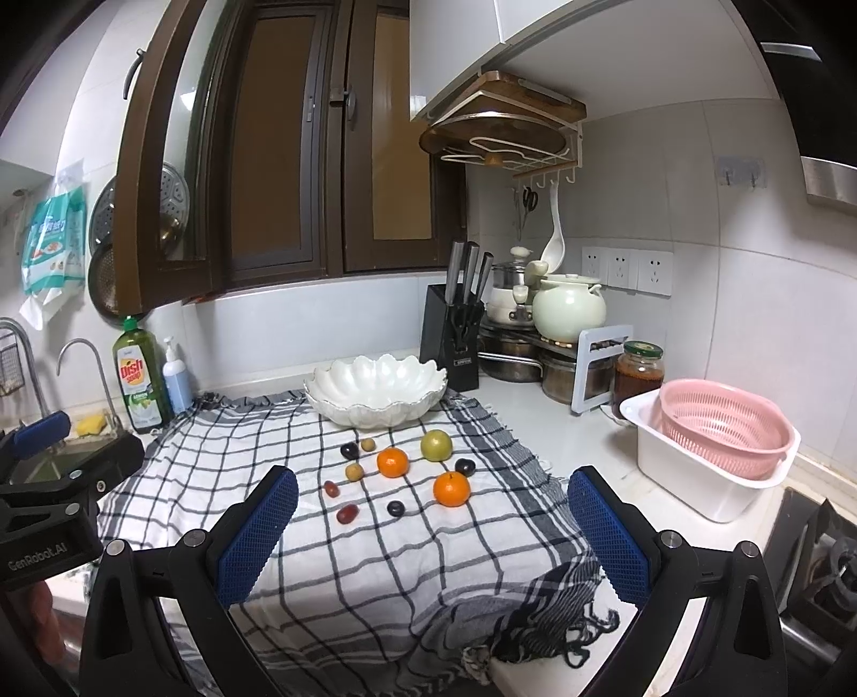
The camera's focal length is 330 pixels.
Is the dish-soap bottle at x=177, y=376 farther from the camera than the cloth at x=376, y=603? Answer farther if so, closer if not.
farther

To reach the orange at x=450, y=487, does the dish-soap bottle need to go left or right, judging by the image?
right

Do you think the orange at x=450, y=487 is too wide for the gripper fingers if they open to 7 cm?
no

